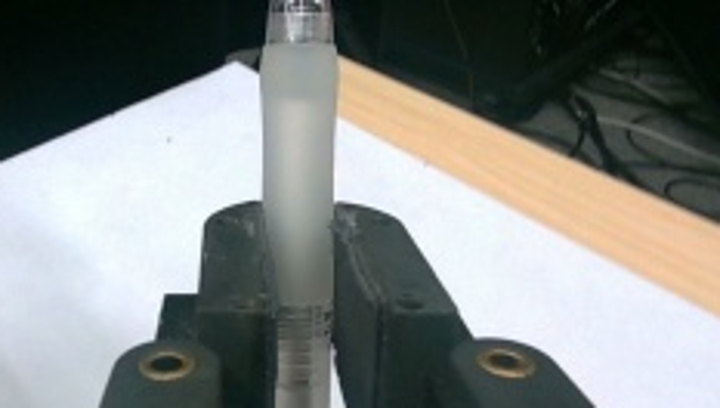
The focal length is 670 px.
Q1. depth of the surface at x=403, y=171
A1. 44.0 cm

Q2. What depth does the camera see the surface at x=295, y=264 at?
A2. 9.5 cm

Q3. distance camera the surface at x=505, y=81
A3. 156.8 cm

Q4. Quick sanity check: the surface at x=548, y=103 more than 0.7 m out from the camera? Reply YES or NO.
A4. YES

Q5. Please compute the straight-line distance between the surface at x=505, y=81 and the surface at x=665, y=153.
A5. 36.5 cm

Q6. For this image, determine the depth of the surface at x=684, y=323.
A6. 35.0 cm

